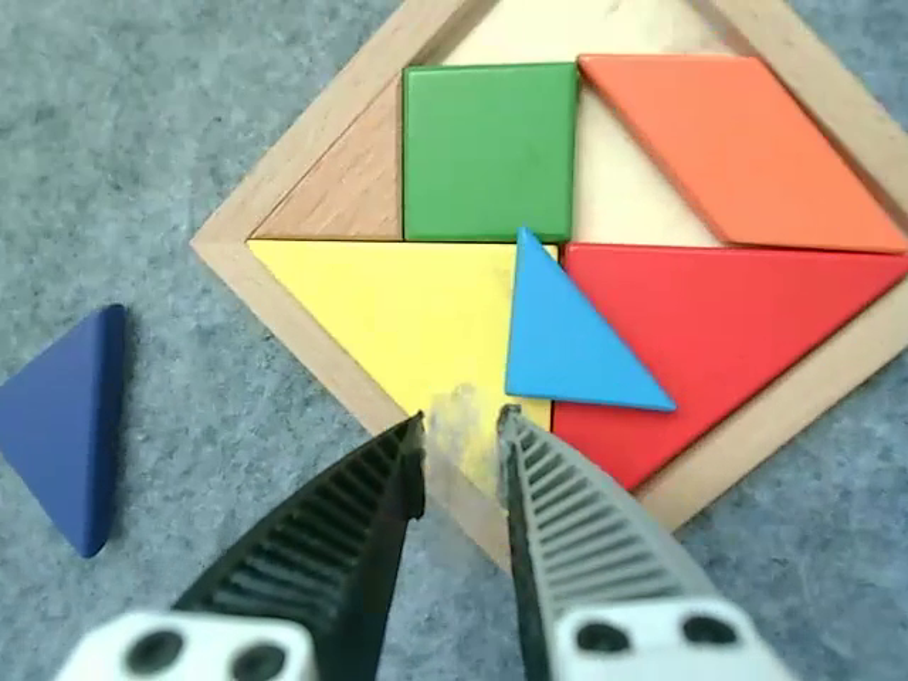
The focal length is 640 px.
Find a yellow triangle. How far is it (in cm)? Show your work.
Pixel: (385, 304)
Endpoints: (366, 370), (500, 244)
Size in the image = √((500 − 366)² + (370 − 244)²) = 184 px
True size ≈ 4.1 cm
Depth = focal length × true size ÷ size in the image = 640 × 4.1 ÷ 184 = 14.3 cm
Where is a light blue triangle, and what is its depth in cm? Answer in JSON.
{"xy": [561, 334], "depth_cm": 13.2}
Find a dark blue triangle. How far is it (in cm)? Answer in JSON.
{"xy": [64, 427], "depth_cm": 15.7}
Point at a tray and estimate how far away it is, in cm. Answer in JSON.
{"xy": [305, 149], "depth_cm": 13.8}
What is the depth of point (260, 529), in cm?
9.5
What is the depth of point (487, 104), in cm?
13.0
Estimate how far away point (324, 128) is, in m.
0.137
